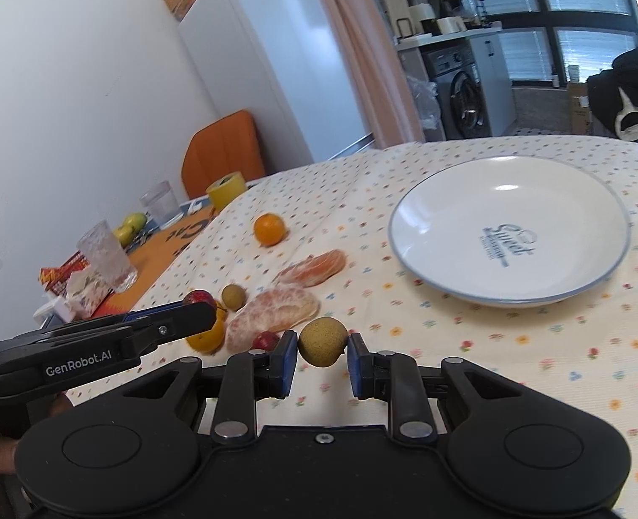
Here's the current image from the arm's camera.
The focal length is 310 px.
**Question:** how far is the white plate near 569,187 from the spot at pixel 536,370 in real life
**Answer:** About 7.2 inches.

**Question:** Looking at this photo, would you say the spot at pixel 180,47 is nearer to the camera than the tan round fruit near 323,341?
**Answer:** No.

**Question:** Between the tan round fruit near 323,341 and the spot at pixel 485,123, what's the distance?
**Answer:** About 84.9 inches.

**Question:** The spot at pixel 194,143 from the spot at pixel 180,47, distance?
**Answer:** About 19.3 inches.

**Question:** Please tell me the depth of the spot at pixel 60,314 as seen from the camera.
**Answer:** About 17.4 inches.

